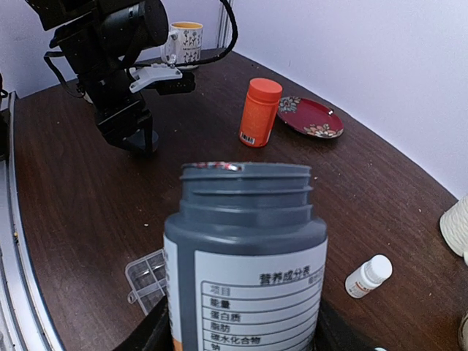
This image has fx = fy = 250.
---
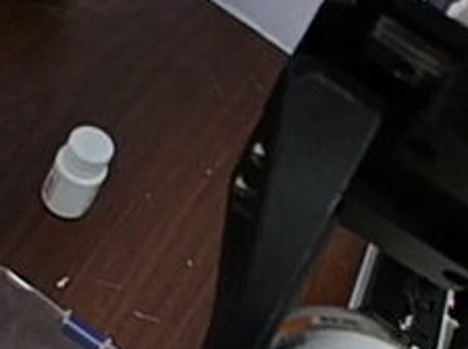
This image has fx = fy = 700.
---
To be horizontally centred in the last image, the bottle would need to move right.
